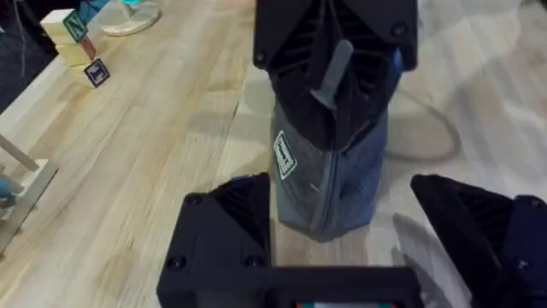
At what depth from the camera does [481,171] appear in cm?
26.8

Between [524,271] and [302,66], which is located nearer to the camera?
[524,271]

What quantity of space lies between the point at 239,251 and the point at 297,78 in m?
0.10

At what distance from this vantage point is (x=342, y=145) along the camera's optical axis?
168mm

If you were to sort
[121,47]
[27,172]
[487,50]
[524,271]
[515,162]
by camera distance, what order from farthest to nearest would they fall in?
1. [121,47]
2. [487,50]
3. [27,172]
4. [515,162]
5. [524,271]

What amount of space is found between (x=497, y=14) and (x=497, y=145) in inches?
9.39

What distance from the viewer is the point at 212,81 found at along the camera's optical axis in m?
0.39

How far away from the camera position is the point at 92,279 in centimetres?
24.7

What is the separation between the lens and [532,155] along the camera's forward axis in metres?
0.27

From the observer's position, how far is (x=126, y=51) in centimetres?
46.8

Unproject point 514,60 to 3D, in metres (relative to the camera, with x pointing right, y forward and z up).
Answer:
(0.276, 0.352, 0.110)

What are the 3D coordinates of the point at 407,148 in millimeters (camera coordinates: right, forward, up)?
(128, 293, 8)

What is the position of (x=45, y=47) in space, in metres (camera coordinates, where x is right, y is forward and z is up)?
(-1.535, 2.118, 0.747)

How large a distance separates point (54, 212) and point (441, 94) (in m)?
0.41

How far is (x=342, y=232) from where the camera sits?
0.807 ft

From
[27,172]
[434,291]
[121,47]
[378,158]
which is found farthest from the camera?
[121,47]

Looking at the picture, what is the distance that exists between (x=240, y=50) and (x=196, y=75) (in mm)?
74

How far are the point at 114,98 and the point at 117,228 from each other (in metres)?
0.19

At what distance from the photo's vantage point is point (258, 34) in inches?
7.11

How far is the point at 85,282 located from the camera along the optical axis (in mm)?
246

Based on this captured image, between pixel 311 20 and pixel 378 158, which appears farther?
pixel 378 158

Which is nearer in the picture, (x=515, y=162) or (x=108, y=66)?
(x=515, y=162)

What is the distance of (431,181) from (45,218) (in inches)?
12.79
